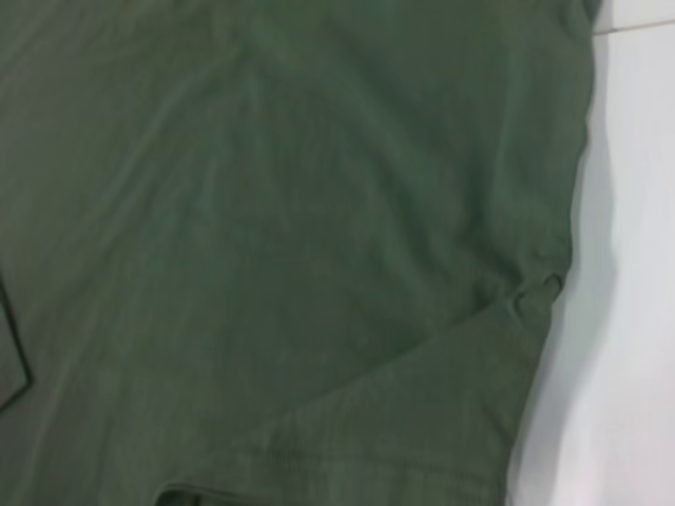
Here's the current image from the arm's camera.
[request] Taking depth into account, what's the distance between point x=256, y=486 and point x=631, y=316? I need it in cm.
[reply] roughly 17.2 centimetres
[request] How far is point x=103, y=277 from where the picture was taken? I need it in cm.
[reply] roughly 38.5 centimetres
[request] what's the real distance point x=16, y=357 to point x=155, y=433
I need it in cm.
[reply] roughly 12.5 centimetres
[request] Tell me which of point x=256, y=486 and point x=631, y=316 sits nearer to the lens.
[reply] point x=631, y=316
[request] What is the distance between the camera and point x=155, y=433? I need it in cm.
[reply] roughly 32.2 centimetres
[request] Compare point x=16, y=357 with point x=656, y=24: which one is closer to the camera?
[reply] point x=656, y=24
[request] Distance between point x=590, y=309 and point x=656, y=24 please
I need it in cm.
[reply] roughly 13.8 centimetres
